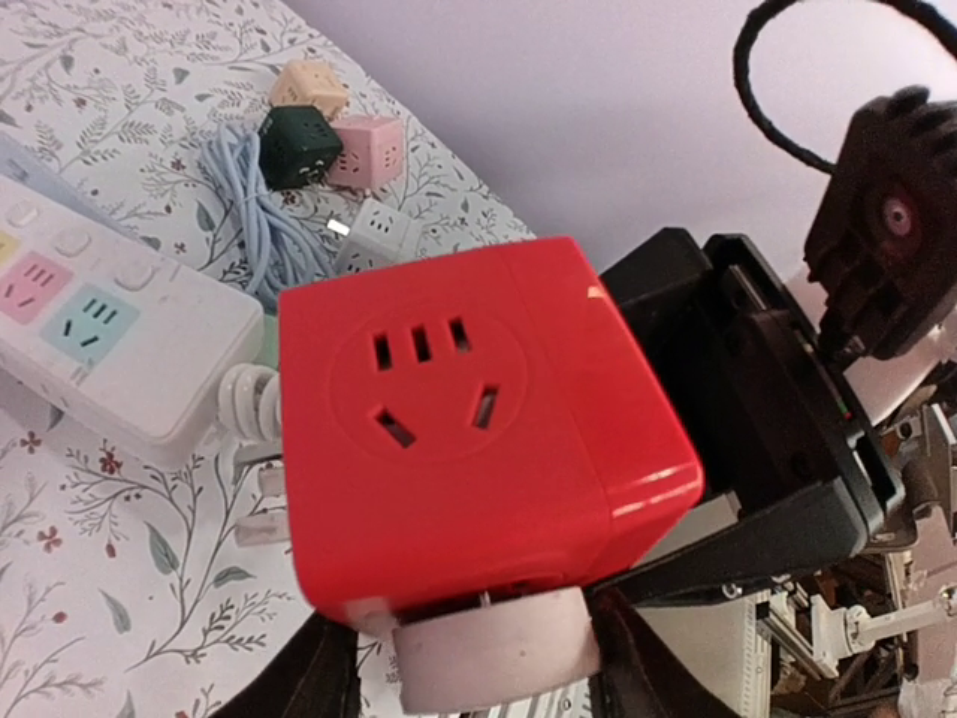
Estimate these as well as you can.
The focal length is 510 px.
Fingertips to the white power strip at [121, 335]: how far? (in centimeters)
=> 16.6 cm
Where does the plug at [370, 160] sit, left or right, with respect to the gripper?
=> left
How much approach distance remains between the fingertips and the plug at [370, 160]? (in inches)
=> 16.0 in
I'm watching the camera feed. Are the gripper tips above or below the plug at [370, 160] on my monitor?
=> below
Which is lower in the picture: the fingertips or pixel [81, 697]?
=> pixel [81, 697]
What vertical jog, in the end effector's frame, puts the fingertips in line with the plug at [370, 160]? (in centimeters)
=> up 6.2 cm
